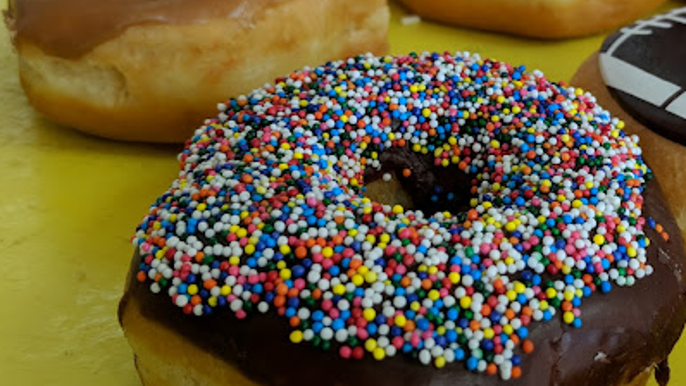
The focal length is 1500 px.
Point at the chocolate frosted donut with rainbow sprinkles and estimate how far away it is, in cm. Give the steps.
Pixel: (404, 271)
Edge pixels: (119, 312), (678, 235)
Size in the image = √((678 − 119)² + (312 − 235)²) = 564 px
Actual size ≈ 10.1 cm
Depth = focal length × actual size / size in the image = 1500 × 10.1 / 564 = 26.9 cm
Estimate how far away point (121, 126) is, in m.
0.35
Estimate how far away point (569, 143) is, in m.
0.30
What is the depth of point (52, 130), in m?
0.36
